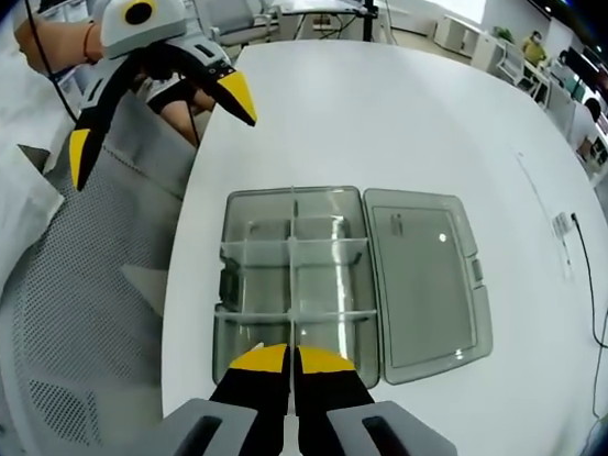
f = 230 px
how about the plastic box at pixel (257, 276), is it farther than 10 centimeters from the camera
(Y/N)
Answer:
Y
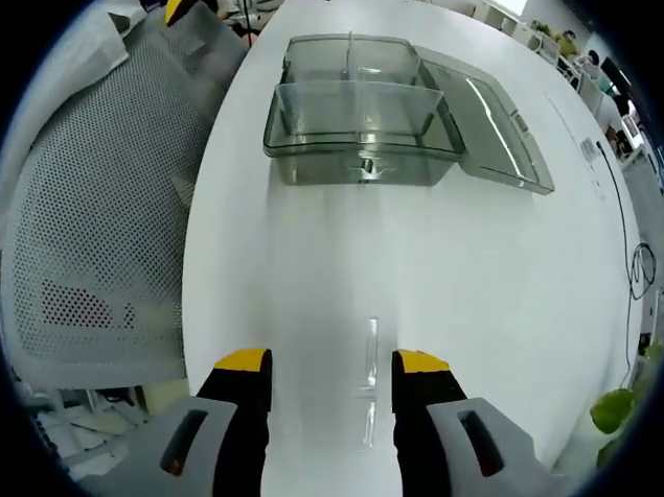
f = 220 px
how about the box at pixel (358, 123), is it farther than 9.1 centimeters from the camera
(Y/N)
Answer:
Y
